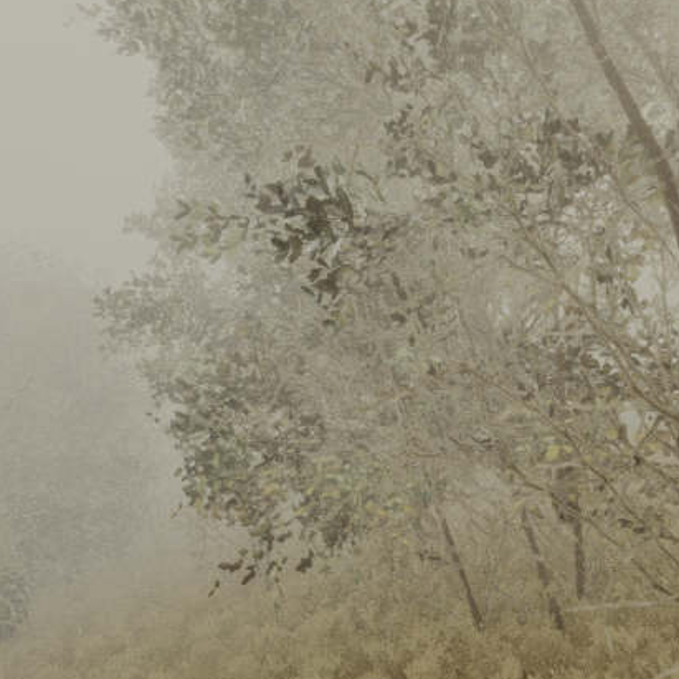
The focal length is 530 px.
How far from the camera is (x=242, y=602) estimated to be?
11.9m

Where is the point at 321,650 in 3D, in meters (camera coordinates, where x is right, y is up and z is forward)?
(-0.26, -4.62, 7.93)

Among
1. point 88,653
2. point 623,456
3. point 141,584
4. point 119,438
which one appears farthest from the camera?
point 119,438

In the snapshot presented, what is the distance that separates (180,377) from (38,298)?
21917 millimetres

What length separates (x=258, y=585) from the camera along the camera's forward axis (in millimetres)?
13420

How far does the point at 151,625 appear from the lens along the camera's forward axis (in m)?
13.4

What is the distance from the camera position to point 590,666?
19.3 ft

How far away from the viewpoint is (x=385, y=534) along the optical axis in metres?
8.65

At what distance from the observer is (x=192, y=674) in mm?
8455

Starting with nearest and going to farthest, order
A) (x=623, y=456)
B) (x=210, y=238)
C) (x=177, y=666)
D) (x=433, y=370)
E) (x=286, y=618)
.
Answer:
1. (x=623, y=456)
2. (x=210, y=238)
3. (x=433, y=370)
4. (x=177, y=666)
5. (x=286, y=618)

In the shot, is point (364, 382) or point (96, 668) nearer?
point (364, 382)

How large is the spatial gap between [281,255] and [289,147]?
22.4 ft

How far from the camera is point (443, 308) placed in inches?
291

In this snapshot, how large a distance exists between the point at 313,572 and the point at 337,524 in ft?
17.6

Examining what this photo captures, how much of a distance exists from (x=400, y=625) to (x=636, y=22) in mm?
9483

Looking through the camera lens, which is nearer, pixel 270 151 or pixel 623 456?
pixel 623 456

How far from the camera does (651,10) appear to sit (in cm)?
649

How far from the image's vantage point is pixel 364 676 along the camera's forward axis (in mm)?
6922

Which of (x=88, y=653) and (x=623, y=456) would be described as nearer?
(x=623, y=456)

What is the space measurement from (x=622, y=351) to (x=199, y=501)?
250 inches

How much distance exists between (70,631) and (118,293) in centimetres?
1041

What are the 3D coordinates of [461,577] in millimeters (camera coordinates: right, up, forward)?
(1789, -3461, 7688)

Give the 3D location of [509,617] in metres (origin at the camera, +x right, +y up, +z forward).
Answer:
(2.42, -3.94, 7.48)
